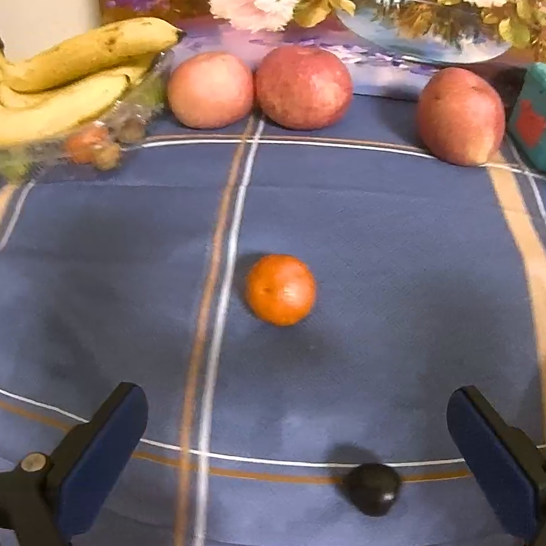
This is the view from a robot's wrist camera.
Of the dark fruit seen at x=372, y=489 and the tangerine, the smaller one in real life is the dark fruit.
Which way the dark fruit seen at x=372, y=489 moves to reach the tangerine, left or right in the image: left.
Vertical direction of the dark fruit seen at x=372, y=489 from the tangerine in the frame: down
